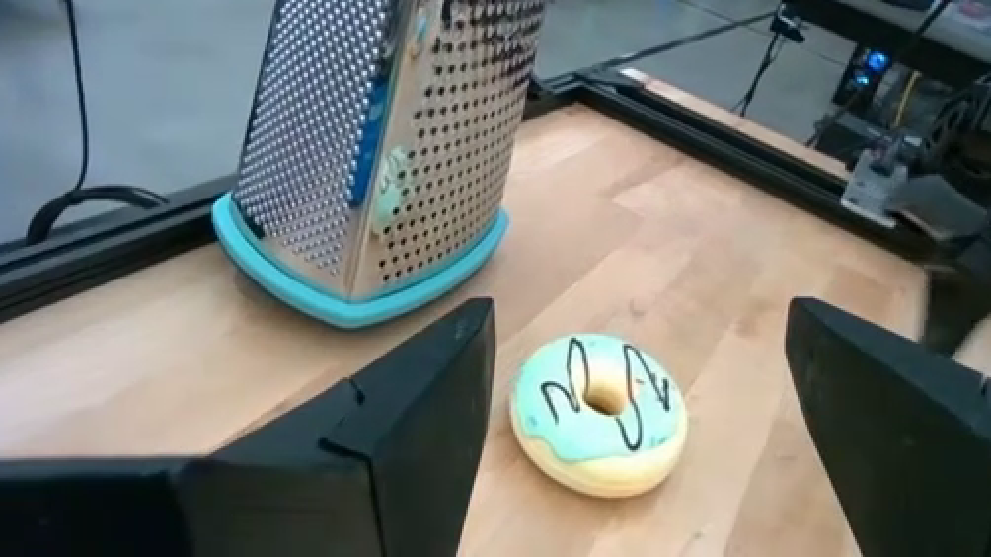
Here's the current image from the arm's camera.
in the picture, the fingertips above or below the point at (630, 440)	Above
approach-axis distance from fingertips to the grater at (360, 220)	16.7 centimetres
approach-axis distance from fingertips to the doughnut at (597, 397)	15.1 centimetres
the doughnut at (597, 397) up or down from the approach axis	Down
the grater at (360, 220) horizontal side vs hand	Left
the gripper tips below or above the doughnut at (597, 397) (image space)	Above
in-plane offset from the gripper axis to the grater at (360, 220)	Left: 10.9 centimetres and down: 4.6 centimetres
